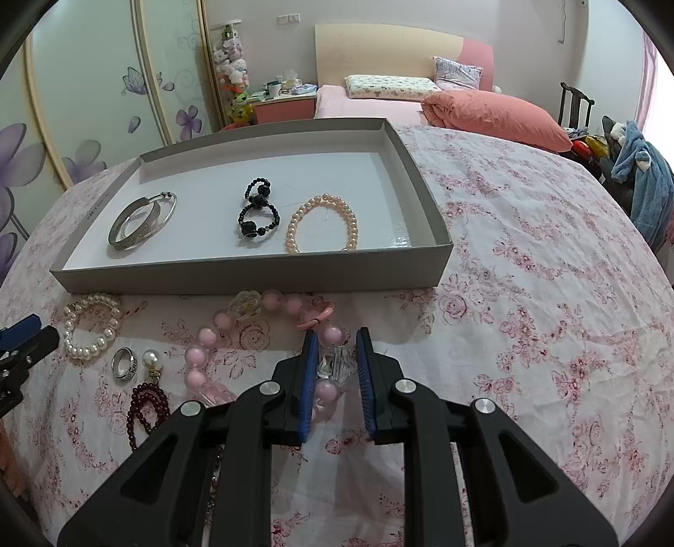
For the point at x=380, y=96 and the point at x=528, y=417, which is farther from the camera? point at x=380, y=96
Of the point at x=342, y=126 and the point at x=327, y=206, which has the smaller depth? point at x=327, y=206
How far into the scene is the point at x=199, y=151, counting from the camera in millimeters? 263
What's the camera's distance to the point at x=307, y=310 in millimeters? 140
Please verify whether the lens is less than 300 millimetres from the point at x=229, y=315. Yep.
